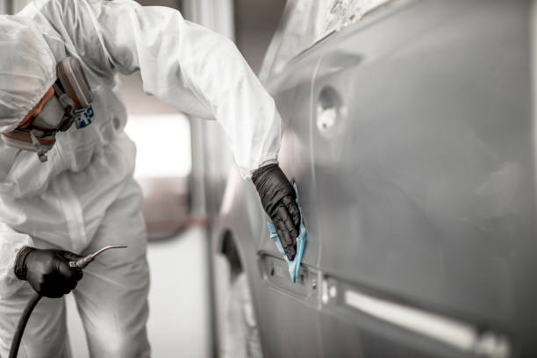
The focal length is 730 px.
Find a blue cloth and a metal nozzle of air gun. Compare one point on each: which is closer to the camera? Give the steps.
Blue cloth: at (299, 244), depth ≈ 140.0 cm
Metal nozzle of air gun: at (91, 257), depth ≈ 159.9 cm
Comparison: 140.0 < 159.9
Closer: blue cloth
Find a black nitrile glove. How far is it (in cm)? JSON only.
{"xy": [279, 204], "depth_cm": 137.5}
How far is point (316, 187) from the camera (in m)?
1.370
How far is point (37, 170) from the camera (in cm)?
168.7
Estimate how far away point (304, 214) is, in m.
1.419
